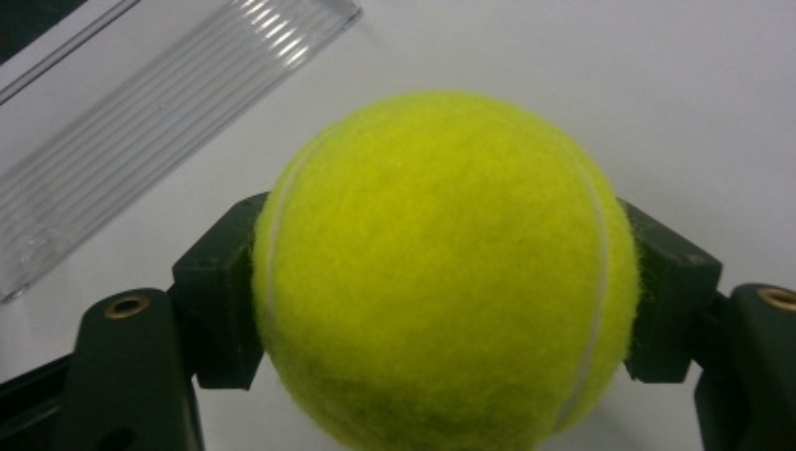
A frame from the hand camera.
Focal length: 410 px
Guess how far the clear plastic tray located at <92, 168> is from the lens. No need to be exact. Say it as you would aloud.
twenty-four centimetres
